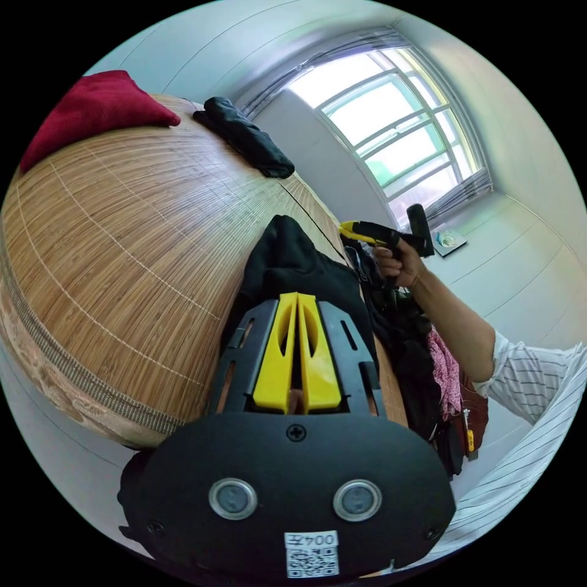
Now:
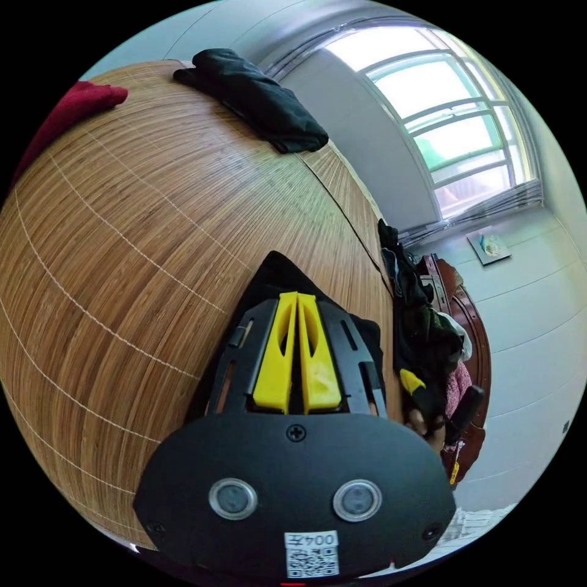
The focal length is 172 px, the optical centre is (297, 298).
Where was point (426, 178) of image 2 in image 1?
[379, 194]
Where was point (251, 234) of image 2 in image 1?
[261, 210]
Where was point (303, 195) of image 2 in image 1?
[283, 202]
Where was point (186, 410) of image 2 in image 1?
[241, 263]
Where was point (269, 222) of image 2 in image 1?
[269, 208]
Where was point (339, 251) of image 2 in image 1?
[310, 235]
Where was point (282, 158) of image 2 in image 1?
[267, 179]
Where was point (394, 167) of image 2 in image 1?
[350, 189]
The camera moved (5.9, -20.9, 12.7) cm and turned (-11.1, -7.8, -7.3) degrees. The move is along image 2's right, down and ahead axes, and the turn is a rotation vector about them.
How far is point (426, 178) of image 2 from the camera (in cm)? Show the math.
In image 1: (379, 194)
Lens distortion: too large to triangulate
Estimated depth: about 138.3 cm
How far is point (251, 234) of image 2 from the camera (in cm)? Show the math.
In image 1: (261, 210)
Lens distortion: too large to triangulate
Estimated depth: about 22.2 cm
